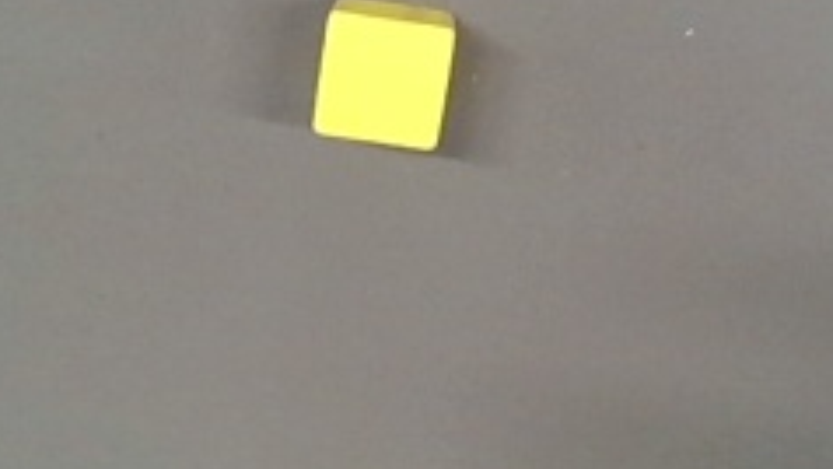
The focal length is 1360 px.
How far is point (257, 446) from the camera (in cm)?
62.0
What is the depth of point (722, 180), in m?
0.584
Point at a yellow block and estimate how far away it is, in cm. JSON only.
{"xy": [390, 54], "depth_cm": 52.6}
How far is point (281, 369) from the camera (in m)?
0.611
